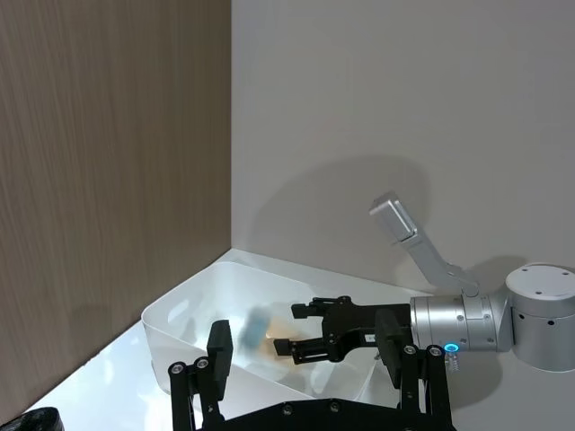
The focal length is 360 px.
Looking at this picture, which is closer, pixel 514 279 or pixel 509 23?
pixel 514 279

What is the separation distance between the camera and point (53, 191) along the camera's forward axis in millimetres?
438

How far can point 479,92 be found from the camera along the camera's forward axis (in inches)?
24.38

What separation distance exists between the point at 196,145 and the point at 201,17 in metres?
0.231

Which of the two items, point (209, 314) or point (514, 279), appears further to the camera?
point (209, 314)

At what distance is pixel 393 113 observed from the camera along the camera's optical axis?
0.679m

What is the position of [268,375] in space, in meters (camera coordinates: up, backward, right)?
(-0.250, -0.533, -0.031)

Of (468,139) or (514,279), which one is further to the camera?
(468,139)

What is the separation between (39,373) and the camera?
46.6 cm

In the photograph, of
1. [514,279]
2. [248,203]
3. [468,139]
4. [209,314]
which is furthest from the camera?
[248,203]

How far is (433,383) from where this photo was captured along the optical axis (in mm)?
147

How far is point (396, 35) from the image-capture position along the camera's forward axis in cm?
63.4

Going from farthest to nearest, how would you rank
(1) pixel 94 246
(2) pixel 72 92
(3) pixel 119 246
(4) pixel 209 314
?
(4) pixel 209 314 > (3) pixel 119 246 > (1) pixel 94 246 > (2) pixel 72 92

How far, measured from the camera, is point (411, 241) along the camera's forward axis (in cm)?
32.7

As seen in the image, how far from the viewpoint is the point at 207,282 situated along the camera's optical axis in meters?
0.590

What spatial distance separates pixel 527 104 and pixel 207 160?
1.980 feet

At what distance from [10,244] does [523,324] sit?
0.539 m

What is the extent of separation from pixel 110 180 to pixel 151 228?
5.07 inches

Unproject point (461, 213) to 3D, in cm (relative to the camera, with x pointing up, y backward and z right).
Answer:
(-0.5, -69.4, 34.0)

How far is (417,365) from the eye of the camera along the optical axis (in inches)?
6.01

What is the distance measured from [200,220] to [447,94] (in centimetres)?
54.6

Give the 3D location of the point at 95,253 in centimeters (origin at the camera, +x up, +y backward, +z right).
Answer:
(-6.3, -51.7, -28.4)

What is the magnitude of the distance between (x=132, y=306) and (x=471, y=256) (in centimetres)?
65.4
